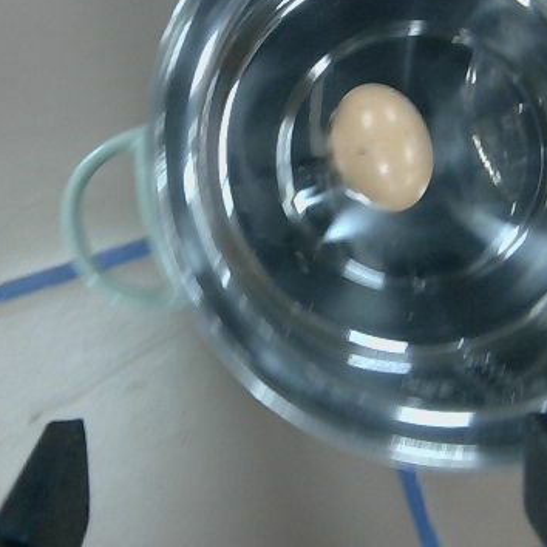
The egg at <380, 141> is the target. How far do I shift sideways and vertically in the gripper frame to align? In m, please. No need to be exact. 0.05 m right; 0.05 m up
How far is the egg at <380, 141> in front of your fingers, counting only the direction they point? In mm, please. 194 mm
